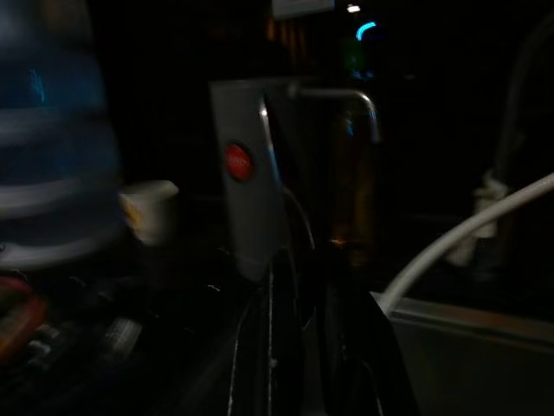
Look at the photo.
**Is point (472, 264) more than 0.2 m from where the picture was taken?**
Yes.

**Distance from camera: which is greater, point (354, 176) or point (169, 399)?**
point (354, 176)

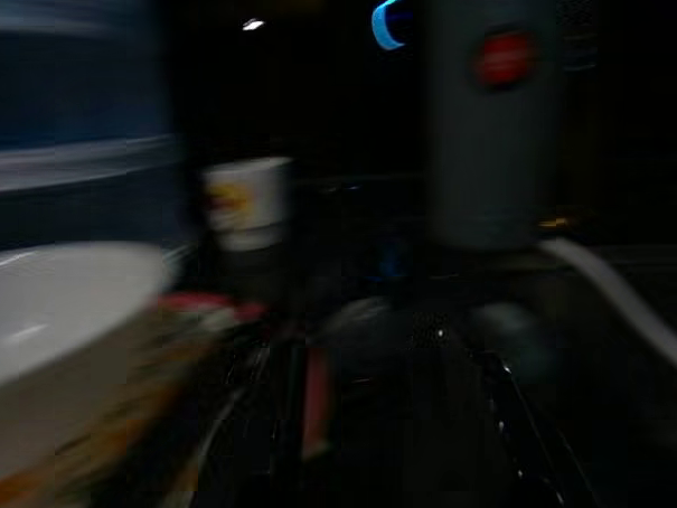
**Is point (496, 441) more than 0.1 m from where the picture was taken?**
No.

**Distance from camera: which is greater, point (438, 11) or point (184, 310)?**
point (438, 11)

